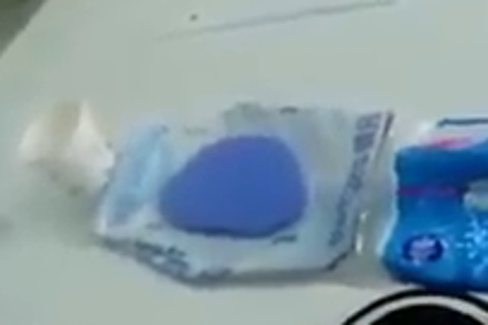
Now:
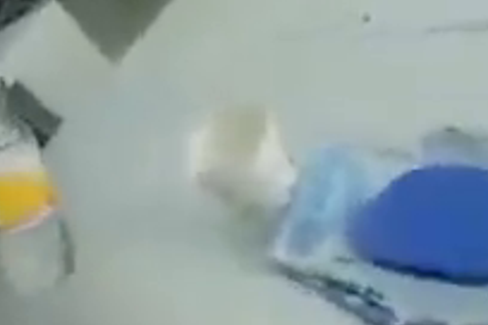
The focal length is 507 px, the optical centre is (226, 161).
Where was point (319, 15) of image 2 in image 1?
[155, 17]
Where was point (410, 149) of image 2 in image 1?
[210, 126]
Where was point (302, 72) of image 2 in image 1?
[134, 70]
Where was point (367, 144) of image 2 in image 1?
[175, 126]
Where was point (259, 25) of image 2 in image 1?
[105, 30]
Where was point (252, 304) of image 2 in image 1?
[81, 274]
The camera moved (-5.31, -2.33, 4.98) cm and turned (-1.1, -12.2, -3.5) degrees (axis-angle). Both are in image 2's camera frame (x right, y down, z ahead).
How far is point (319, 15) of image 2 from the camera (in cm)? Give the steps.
Match in image 1: (155, 17)
Lens distortion: too large to triangulate
Depth by eye ≈ 55.4 cm
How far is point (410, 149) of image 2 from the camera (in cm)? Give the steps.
Match in image 1: (210, 126)
Lens distortion: too large to triangulate
Depth by eye ≈ 32.5 cm
